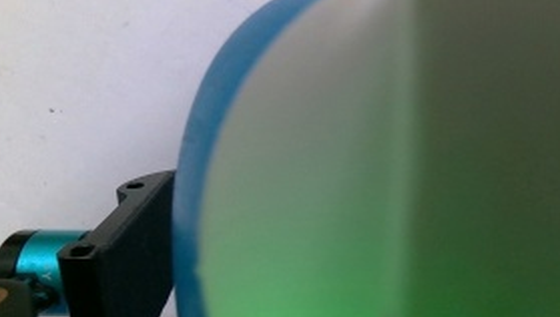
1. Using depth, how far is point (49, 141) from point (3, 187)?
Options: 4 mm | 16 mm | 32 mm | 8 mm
32 mm
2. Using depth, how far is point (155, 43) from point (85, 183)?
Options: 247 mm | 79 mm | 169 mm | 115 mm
79 mm
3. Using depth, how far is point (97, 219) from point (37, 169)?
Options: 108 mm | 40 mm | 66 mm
40 mm
